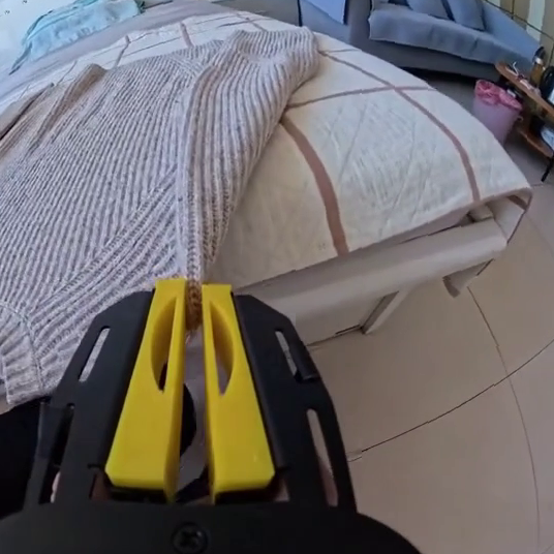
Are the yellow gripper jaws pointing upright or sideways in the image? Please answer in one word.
Upright
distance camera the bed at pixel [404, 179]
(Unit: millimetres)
approximately 279 millimetres
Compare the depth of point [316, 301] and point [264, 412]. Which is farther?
point [316, 301]
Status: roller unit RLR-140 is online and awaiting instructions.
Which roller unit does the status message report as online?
The status message reports that roller unit RLR-140 is online.
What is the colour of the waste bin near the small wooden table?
It is pink.
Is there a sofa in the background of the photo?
Yes, there is.
